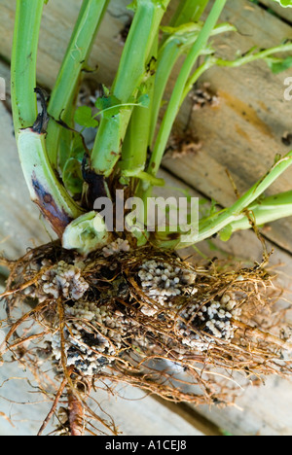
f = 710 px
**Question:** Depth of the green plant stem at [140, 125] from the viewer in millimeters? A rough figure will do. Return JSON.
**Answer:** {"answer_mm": 524}

